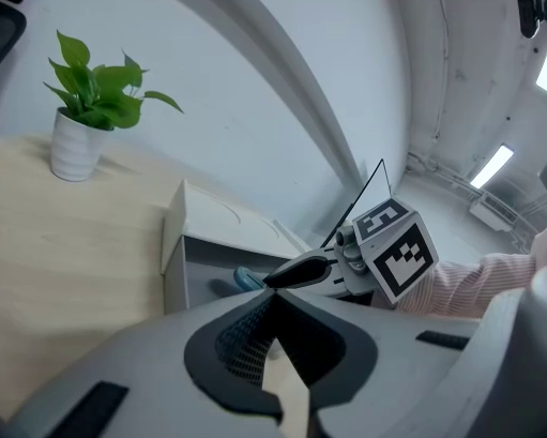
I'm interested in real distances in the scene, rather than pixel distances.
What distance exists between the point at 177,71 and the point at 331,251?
81.9cm

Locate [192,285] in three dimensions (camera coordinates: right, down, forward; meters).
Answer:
(-0.100, 0.083, 0.183)

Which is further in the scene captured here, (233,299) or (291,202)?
(291,202)

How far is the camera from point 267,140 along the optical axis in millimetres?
894

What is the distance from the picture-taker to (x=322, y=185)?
1525 millimetres

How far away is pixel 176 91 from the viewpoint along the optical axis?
491mm

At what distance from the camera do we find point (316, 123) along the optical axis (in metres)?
1.03

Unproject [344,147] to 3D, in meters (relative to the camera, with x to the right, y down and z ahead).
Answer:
(0.606, -0.610, 1.236)

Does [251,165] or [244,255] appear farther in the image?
[251,165]

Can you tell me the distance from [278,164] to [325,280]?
992 millimetres

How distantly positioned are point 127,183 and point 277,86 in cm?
86.1

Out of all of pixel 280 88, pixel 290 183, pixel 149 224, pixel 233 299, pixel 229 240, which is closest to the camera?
pixel 233 299

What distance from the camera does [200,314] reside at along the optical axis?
7.2 centimetres

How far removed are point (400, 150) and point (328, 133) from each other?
2130mm

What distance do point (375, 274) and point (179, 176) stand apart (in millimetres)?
619

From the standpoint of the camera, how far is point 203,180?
27.06 inches

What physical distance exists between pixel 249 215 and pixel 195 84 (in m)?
0.65

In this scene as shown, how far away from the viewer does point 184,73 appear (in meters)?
0.46

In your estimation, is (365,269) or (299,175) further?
(299,175)

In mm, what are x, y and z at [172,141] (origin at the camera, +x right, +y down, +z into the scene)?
(-449, -335, 606)

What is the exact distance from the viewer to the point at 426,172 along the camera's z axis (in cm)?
280.1

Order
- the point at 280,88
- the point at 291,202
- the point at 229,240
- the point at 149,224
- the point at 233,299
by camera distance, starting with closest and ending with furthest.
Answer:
the point at 233,299
the point at 229,240
the point at 149,224
the point at 280,88
the point at 291,202

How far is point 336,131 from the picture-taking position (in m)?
1.06
